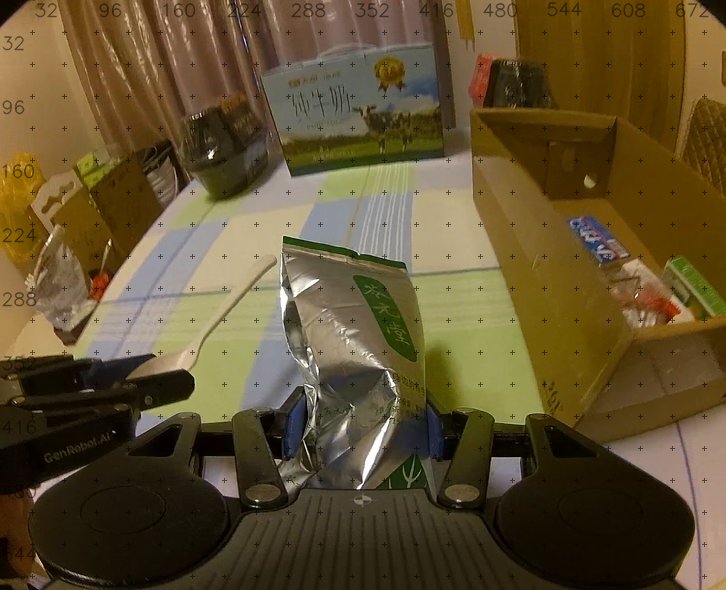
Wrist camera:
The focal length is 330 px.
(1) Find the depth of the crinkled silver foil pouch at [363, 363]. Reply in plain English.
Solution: Somewhere near 11.9 centimetres.
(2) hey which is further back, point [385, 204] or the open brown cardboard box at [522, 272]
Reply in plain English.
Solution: Point [385, 204], it's more distant.
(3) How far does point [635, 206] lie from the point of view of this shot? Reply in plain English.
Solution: 31.5 centimetres or so.
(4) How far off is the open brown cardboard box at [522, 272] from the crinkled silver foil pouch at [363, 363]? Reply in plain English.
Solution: Roughly 19.4 centimetres in a straight line.
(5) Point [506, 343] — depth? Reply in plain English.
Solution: 27.3 centimetres or so.
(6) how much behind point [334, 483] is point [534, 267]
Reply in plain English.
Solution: My estimate is 11.2 centimetres.
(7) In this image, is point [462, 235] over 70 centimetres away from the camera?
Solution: no
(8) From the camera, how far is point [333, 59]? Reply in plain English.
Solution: Its depth is about 41.2 centimetres.
